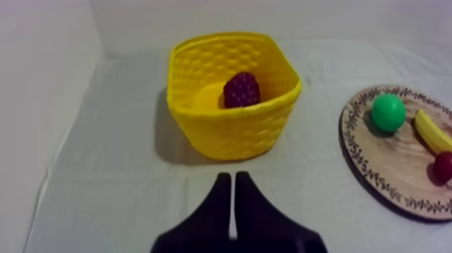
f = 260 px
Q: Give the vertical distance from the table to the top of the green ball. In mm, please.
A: Its top is 63 millimetres up.
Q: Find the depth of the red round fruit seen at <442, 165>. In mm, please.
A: 310 millimetres, roughly.
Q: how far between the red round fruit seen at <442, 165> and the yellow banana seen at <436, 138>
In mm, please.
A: Close to 64 millimetres.
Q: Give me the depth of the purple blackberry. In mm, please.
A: Roughly 455 millimetres.
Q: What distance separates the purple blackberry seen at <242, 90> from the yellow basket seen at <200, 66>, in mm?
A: About 113 millimetres, straight-line.
